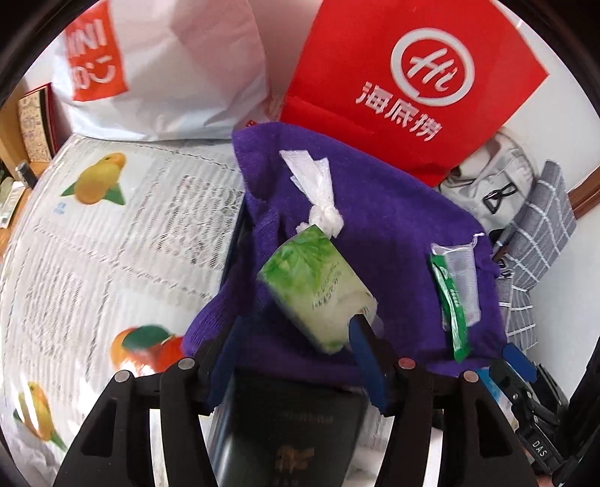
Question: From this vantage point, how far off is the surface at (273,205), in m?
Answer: I'd say 0.177 m.

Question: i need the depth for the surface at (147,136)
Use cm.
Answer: 16.5 cm from the camera.

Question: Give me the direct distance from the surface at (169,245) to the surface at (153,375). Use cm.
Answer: About 11.5 cm apart.

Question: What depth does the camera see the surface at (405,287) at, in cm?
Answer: 21.2 cm or so.

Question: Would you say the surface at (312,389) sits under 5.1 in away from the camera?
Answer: Yes.

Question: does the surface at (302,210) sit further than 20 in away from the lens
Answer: No.

